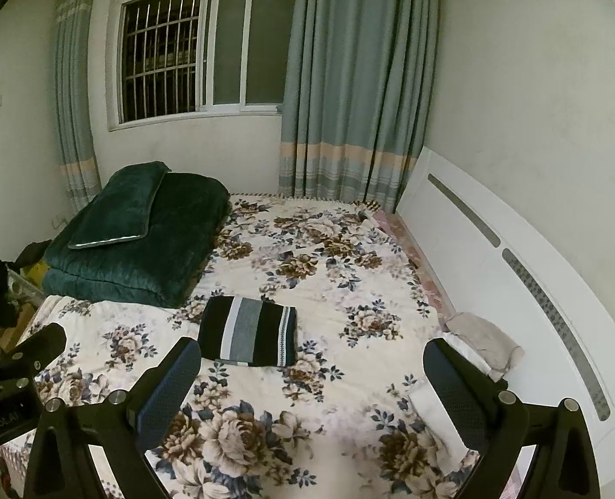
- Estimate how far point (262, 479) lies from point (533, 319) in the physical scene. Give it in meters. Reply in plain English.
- Point (533, 319) and point (262, 479) sit about 0.962 meters from each other.
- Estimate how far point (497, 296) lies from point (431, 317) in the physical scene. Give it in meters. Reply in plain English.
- Point (431, 317) and point (497, 296) sit about 0.287 meters from each other.
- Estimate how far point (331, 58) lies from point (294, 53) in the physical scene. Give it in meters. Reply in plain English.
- Point (294, 53) and point (331, 58) sit about 0.246 meters from each other.
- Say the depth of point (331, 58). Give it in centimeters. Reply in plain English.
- The camera sees point (331, 58) at a depth of 137.5 centimeters.
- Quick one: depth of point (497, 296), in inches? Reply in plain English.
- The distance between the lens and point (497, 296) is 32.3 inches.
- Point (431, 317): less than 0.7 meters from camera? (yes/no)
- No
